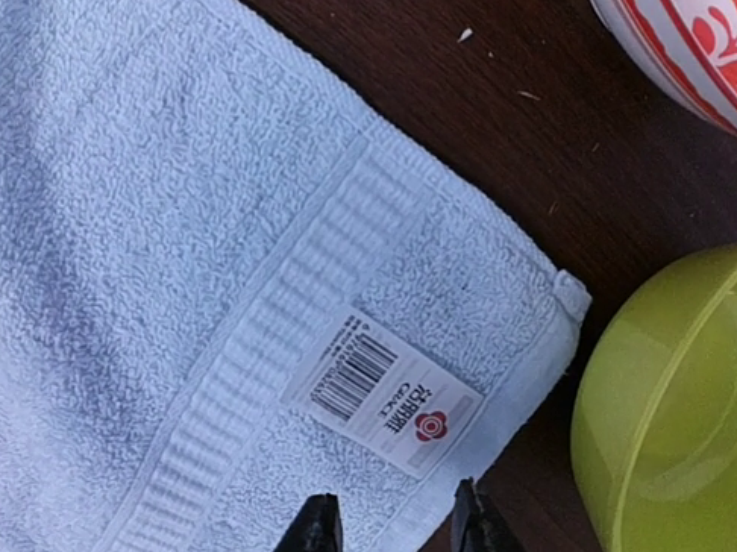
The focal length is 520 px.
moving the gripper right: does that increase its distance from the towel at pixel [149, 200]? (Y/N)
Y

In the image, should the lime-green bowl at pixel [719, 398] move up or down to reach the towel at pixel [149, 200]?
Up

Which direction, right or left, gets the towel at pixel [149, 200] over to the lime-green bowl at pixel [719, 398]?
Right

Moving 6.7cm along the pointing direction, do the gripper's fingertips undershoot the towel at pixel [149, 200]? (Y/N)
N

